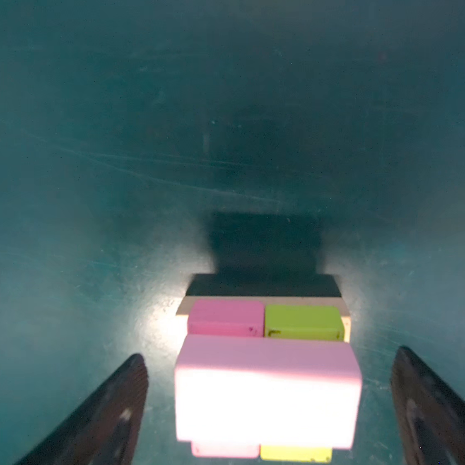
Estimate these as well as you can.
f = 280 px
The length of the pink block at pixel column 260, row 392 is about 6 cm.
As far as I can tell, the pink bar at pixel column 202, row 451 is 10 cm from the camera.
